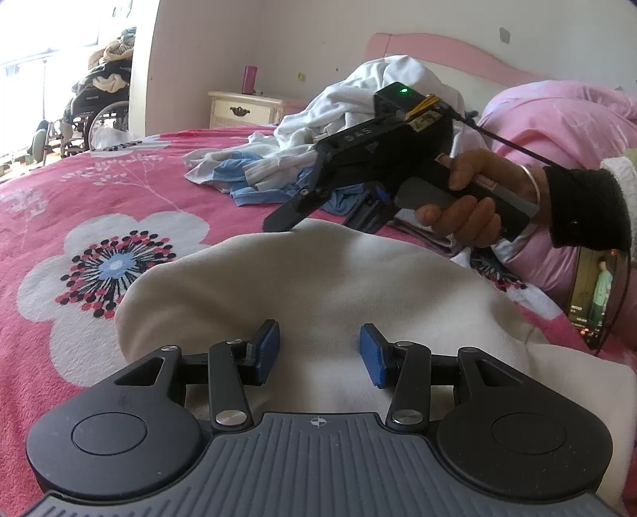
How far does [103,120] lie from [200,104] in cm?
73.8

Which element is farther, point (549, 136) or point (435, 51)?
point (435, 51)

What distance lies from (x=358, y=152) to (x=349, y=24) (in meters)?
1.656

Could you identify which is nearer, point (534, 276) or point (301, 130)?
point (534, 276)

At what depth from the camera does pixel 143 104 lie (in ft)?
4.274

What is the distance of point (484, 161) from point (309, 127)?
0.354 metres

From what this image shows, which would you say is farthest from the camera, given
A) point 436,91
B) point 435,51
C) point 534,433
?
point 435,51

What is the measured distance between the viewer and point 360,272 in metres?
0.185

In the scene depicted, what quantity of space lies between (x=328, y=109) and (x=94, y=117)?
1901 millimetres

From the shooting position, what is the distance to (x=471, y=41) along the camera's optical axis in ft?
3.201

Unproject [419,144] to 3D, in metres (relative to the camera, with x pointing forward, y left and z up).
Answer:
(0.206, -0.076, 0.089)

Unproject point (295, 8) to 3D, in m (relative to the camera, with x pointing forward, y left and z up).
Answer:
(1.358, 0.153, 1.595)

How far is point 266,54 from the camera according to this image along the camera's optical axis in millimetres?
1602

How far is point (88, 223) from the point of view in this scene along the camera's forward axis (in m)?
0.294

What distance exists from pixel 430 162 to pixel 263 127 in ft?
2.601

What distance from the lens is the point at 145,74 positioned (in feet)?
3.948

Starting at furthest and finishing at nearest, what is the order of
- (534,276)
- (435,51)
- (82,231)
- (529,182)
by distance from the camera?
(435,51), (534,276), (82,231), (529,182)

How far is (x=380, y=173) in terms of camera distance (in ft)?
0.677

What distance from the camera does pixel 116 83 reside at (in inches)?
51.71

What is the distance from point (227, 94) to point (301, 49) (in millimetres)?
557

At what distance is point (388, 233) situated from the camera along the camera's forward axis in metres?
0.405

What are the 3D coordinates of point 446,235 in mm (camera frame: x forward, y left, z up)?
(225, -102, 20)

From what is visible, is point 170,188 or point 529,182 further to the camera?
point 170,188
